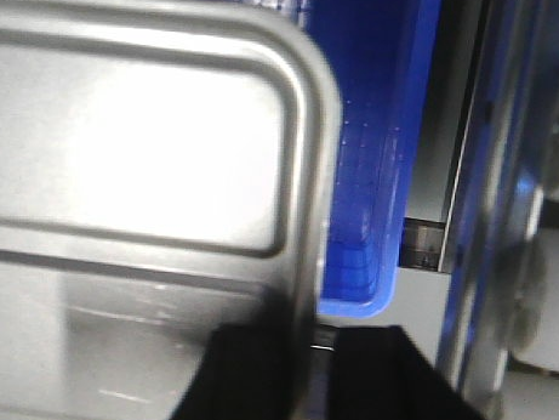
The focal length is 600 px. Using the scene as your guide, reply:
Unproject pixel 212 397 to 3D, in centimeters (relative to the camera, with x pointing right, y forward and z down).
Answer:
(-0.9, 8.7, 2.7)

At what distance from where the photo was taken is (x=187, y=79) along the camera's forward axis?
0.105 m

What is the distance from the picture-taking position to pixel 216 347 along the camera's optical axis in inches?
3.92

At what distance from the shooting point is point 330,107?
10.1 cm

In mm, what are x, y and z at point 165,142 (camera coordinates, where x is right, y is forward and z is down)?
(-21, 109, -12)

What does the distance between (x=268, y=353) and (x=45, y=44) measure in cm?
6.5

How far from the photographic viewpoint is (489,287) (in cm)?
12.8

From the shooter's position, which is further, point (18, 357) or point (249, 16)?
point (18, 357)

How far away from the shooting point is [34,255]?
120 millimetres

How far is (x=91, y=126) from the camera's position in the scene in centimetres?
11.0

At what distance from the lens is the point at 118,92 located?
107mm

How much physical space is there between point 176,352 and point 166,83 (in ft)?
0.174

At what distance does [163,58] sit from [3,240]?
4.9cm

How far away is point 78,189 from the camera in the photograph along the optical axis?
0.115 meters

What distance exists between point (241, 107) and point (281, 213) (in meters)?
0.020

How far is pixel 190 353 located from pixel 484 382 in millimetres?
64

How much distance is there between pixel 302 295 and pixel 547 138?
5.2 centimetres

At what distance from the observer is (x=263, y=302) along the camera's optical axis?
0.113m

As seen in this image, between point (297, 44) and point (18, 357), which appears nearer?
point (297, 44)

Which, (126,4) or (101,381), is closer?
(126,4)

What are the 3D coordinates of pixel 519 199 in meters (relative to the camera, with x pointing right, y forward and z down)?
(0.046, 0.114, -0.002)
